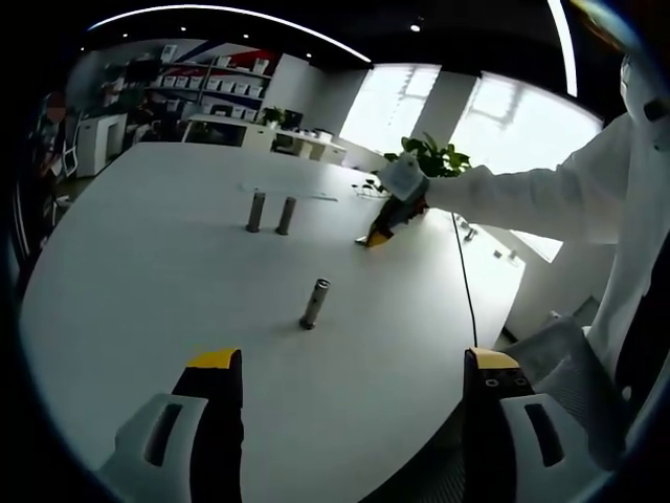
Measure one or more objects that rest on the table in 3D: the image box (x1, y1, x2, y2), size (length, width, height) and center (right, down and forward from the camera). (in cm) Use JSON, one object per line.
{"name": "metal cylinder", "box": [299, 279, 330, 330], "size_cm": [1.6, 1.1, 6.2], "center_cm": [-2.3, 5.8, 22.6]}

